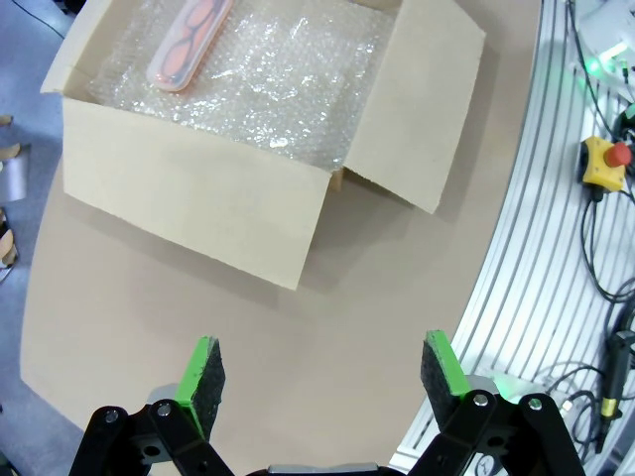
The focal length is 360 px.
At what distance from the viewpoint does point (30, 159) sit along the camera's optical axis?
1353 mm

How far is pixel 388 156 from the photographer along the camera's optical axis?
311 millimetres

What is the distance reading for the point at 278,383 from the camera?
40.9 cm

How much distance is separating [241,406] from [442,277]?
290mm

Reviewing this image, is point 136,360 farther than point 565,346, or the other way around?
point 565,346

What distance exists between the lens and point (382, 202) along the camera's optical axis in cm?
40.2

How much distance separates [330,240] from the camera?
0.406 metres

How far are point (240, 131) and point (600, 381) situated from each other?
0.763 metres

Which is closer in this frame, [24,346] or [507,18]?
[507,18]

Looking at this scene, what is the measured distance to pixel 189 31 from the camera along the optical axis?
38.9 centimetres

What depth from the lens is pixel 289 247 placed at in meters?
0.343

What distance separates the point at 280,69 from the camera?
1.327 feet

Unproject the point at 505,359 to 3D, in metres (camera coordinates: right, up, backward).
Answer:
(0.314, -0.193, -0.521)

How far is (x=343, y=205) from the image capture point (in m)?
0.405

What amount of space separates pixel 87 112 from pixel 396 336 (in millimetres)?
440

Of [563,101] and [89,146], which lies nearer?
[89,146]

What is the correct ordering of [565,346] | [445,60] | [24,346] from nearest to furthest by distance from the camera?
[445,60] < [24,346] < [565,346]

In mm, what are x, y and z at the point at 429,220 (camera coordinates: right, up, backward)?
(128, 26, -397)

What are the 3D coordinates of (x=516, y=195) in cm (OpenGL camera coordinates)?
(33.2, 7.9, -53.3)

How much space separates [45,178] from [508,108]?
1810 mm

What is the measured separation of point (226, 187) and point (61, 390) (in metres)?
0.446

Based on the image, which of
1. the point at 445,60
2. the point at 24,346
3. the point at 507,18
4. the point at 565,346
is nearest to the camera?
the point at 445,60

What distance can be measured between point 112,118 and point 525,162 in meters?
0.611
